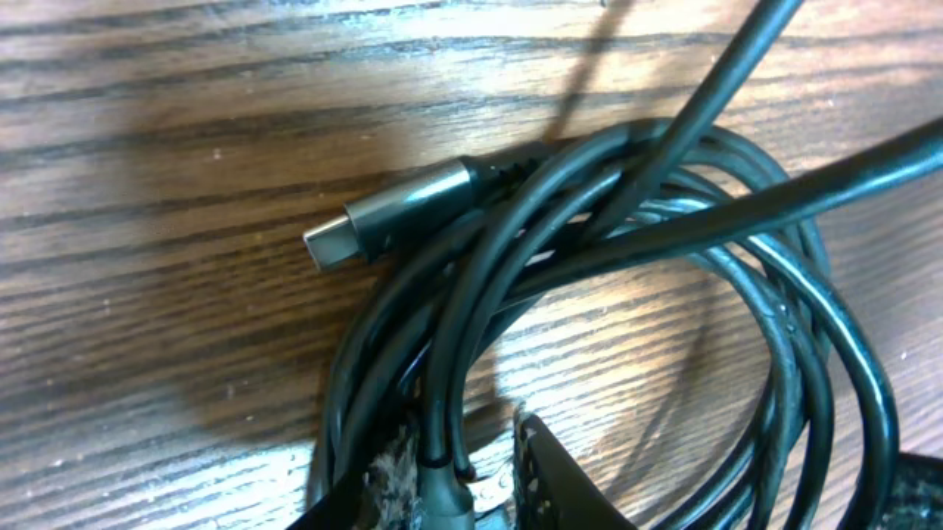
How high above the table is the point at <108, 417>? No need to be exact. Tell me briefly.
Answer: The point at <108, 417> is 0 cm above the table.
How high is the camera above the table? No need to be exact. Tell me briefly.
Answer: The camera is 8 cm above the table.
